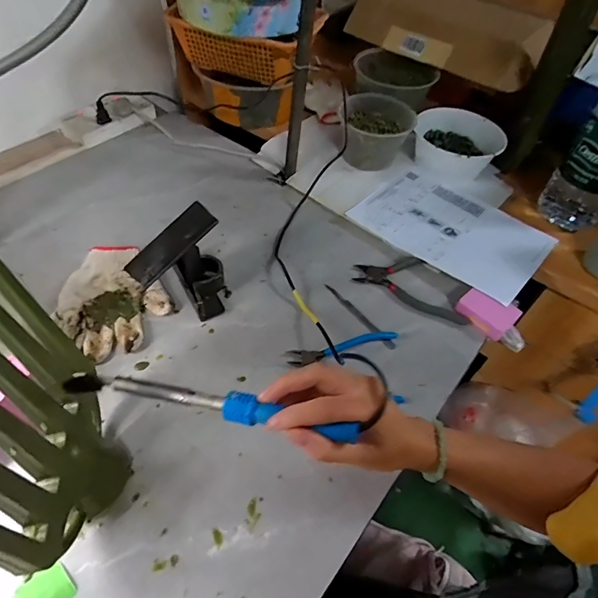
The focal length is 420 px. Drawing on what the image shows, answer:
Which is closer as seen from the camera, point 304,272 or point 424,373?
point 424,373

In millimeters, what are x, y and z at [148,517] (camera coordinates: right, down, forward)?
(-156, 227, 432)

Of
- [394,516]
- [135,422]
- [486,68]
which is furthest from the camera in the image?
[394,516]

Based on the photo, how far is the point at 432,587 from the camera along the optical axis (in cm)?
49.8

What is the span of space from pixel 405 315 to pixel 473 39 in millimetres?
732

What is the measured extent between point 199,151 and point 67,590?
29.12 inches

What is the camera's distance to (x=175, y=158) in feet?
2.752

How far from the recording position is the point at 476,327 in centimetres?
59.0

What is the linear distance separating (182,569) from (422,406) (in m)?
0.311

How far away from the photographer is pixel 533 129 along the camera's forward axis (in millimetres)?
847

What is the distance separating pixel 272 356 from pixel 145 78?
817 mm

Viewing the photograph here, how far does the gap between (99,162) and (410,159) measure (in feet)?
2.058

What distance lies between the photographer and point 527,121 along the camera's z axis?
2.756 ft

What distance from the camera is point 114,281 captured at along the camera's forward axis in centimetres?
61.0

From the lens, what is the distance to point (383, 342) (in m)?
0.571

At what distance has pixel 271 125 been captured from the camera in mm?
890

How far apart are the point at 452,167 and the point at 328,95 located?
381mm

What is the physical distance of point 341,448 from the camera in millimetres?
313

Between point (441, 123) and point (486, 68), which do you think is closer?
point (441, 123)

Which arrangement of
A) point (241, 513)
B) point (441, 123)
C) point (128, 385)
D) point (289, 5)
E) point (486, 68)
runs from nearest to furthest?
1. point (128, 385)
2. point (241, 513)
3. point (289, 5)
4. point (441, 123)
5. point (486, 68)

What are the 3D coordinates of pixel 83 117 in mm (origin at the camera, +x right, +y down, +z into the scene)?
(-447, -375, 862)

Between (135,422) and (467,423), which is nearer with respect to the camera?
(135,422)

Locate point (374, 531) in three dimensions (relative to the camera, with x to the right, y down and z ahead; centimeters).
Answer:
(10.4, 32.0, 57.3)
